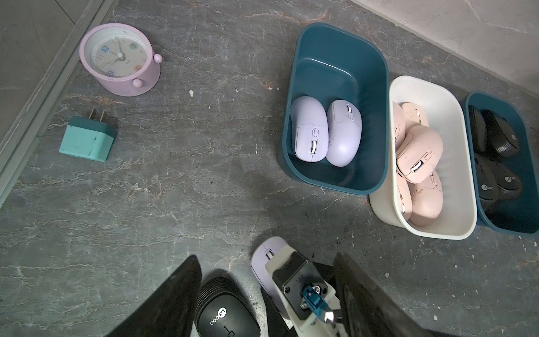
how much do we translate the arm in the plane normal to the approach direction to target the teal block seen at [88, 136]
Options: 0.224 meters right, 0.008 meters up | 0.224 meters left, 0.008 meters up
0.224 meters left, 0.008 meters up

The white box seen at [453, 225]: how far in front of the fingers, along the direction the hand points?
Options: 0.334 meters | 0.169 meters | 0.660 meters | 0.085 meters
0.169 meters

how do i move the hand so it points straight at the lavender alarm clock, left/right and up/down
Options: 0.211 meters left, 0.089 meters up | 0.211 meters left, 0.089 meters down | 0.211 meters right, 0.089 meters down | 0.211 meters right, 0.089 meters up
0.211 meters left, 0.089 meters up

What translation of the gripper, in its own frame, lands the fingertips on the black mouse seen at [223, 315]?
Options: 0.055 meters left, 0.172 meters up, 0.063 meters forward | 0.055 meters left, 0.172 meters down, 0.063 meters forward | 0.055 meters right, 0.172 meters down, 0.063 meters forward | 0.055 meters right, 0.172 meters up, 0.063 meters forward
0.055 meters left, 0.172 meters down, 0.063 meters forward

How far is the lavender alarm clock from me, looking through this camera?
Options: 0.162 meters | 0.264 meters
0.264 meters

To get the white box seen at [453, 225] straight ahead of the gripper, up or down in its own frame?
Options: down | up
down

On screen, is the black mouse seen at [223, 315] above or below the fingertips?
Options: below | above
below

